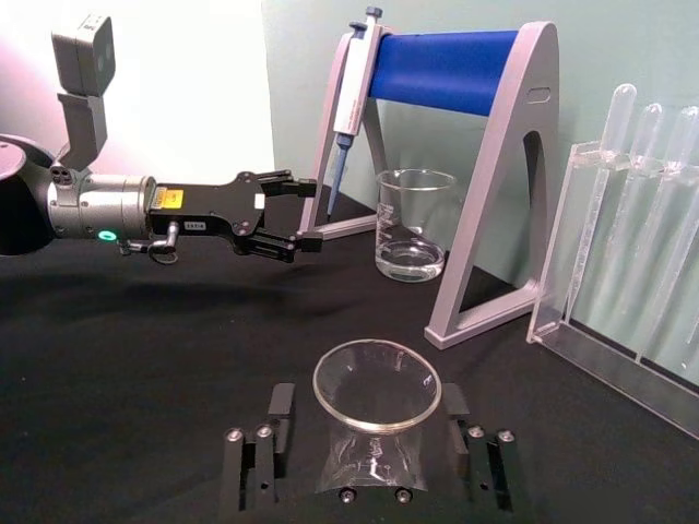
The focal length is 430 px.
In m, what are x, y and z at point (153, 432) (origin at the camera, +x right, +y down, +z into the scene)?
(-0.141, 0.124, 0.311)

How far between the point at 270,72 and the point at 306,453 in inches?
36.11

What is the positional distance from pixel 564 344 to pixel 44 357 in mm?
475

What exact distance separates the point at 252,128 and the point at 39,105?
17.18 inches

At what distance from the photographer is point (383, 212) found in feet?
1.62

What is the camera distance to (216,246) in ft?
1.98

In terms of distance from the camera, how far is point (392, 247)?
50.6cm

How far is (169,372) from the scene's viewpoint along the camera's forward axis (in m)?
0.37

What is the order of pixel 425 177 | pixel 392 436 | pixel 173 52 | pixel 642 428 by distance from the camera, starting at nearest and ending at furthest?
1. pixel 392 436
2. pixel 642 428
3. pixel 425 177
4. pixel 173 52

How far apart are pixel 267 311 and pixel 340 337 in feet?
0.29

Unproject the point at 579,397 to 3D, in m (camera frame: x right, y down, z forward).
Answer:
(0.186, 0.109, 0.342)

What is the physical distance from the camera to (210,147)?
3.400 ft

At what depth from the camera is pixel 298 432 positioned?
1.018 feet

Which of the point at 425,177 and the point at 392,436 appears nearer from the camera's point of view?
the point at 392,436

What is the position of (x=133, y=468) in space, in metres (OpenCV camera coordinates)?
(-0.142, 0.138, 0.284)

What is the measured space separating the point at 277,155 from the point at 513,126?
2.694ft

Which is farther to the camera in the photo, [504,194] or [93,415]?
[504,194]

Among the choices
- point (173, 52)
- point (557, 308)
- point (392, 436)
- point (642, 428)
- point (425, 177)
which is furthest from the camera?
point (173, 52)

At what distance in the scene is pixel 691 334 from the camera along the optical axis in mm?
349

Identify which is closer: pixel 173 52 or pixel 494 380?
pixel 494 380

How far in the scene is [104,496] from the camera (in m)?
0.27

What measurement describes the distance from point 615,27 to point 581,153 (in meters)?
0.12

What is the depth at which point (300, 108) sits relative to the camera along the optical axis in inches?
35.67
